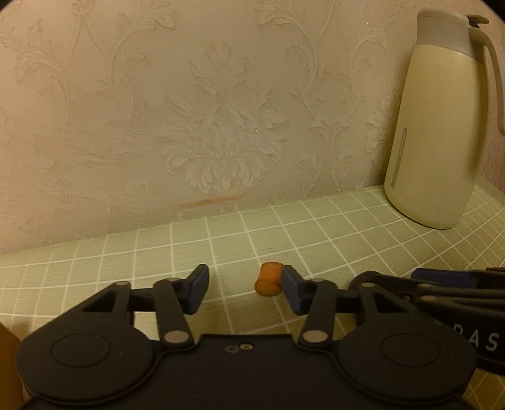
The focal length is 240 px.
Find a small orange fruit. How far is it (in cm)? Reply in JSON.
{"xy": [268, 279], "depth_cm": 16.8}
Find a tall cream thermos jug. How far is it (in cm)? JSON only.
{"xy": [439, 125], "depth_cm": 17.4}
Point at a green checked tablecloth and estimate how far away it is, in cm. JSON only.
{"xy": [221, 239], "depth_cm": 22.9}
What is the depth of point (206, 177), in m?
0.261
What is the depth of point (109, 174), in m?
0.224
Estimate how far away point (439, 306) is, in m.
0.061
